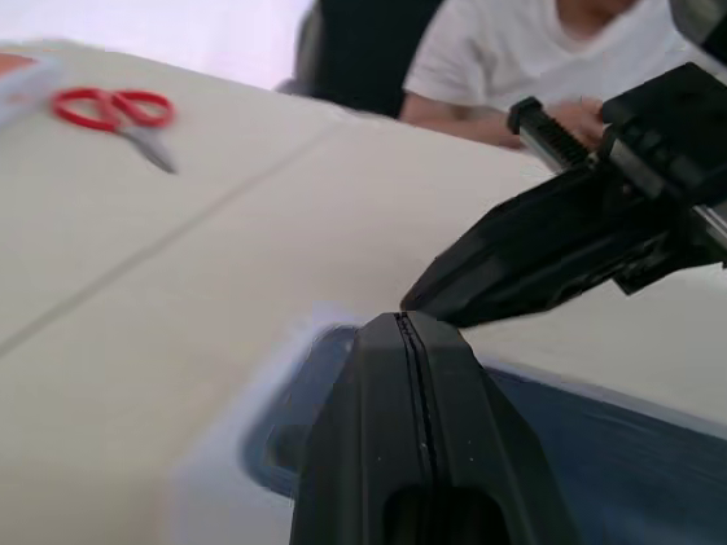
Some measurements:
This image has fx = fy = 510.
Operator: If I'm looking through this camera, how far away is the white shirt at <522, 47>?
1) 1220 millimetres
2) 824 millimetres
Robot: 2
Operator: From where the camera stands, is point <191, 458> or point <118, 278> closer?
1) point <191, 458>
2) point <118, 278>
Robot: 1
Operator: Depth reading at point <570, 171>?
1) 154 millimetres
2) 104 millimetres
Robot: 1
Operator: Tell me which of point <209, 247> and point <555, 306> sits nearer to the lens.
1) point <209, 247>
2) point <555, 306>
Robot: 2
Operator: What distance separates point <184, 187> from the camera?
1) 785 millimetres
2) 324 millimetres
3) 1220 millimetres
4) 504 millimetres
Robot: 2
